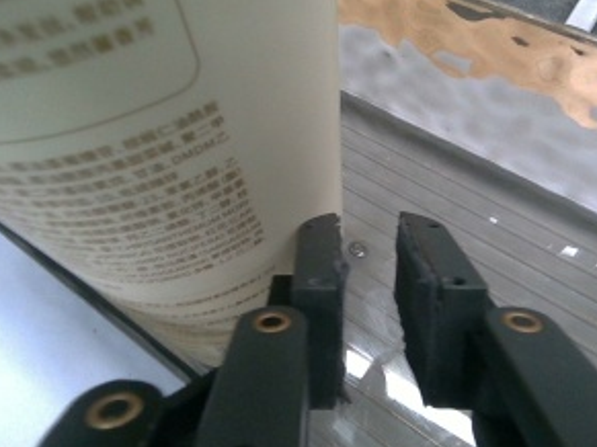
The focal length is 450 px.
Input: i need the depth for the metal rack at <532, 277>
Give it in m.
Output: Around 0.177 m.
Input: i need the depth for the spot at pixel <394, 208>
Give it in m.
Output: Around 0.199 m.
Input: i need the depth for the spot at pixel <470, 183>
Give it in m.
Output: Around 0.201 m.
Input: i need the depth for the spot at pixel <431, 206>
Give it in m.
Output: Around 0.198 m.
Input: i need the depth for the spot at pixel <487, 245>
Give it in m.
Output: Around 0.186 m.
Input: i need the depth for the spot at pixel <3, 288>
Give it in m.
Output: Around 0.201 m.
